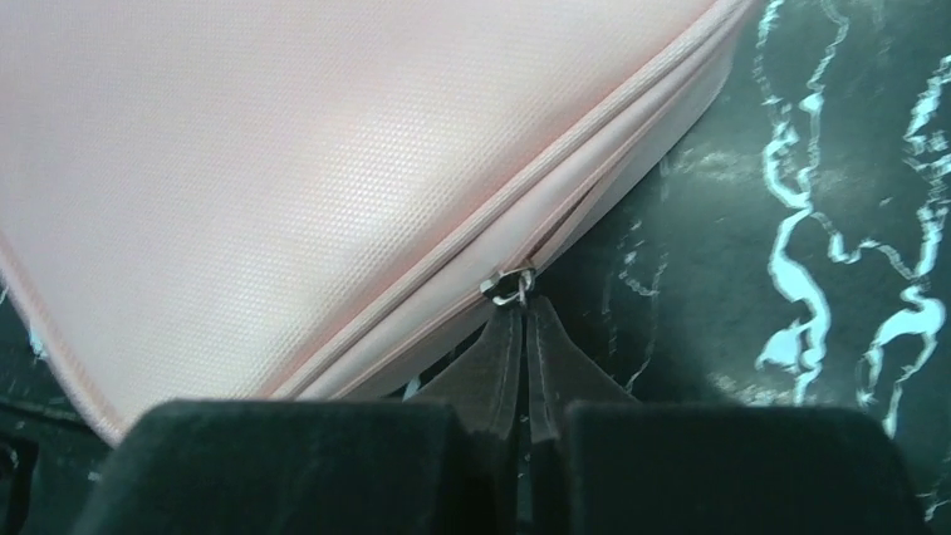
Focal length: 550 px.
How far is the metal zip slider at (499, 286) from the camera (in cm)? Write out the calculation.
Actual span: about 1.3 cm
Opposite edges: (480, 286), (534, 286)
Span in the image = 534 - 480 = 54 px
Distance = focal length * actual span / span in the image = 550 * 1.3 / 54 = 13.2 cm
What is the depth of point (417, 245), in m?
0.124
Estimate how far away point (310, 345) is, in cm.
12.8
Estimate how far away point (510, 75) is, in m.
0.123
